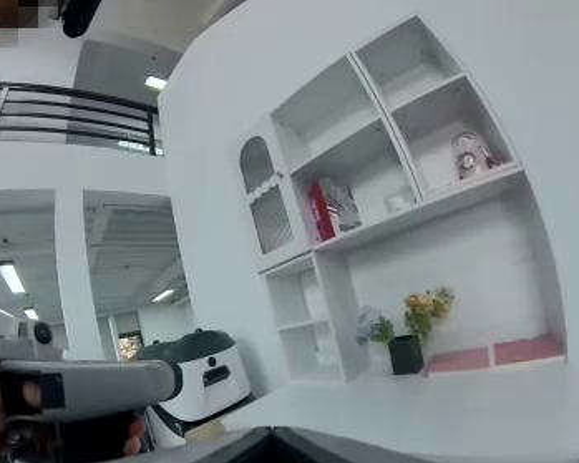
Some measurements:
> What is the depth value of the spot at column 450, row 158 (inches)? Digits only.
32.5
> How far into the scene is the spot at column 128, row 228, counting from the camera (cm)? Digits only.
239.1
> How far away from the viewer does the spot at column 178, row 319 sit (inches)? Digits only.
198.9
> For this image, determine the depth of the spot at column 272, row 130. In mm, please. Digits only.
1024
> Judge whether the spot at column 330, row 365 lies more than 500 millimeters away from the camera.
yep
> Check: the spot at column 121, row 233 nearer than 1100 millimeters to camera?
nope
